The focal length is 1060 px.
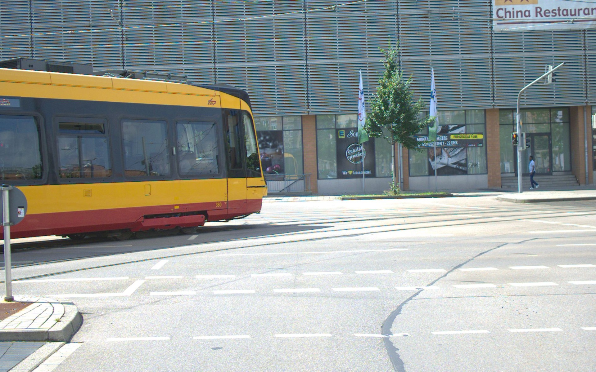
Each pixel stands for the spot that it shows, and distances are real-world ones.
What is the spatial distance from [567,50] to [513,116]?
5308 millimetres

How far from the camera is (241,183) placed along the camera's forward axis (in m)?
24.1

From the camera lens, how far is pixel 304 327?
970 centimetres

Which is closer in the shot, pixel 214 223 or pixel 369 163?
pixel 214 223

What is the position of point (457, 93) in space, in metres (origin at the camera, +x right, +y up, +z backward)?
(9.31, 5.12, -61.42)

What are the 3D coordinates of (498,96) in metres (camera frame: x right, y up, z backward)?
(11.68, 4.94, -61.42)

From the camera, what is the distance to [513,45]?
61.5 metres

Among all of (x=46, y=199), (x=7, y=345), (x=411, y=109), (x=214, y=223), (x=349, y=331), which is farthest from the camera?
(x=411, y=109)

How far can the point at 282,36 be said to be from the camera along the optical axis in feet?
203

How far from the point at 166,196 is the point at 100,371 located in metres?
14.4

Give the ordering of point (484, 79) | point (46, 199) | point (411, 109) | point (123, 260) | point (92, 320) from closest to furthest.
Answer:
point (92, 320), point (123, 260), point (46, 199), point (411, 109), point (484, 79)

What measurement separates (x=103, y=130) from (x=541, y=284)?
44.9ft

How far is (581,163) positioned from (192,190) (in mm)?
45493

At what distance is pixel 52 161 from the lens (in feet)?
72.7

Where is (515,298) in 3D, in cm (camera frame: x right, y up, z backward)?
(239, -126, -1159)

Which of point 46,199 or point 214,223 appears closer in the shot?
point 46,199

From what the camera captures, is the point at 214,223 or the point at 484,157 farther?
the point at 484,157

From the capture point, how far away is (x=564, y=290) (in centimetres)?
1212

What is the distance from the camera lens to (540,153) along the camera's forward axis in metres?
64.0

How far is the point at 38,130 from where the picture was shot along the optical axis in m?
22.4

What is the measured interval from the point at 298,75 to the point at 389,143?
262 inches

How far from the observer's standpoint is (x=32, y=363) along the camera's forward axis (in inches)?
319

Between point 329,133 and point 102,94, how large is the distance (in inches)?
1660
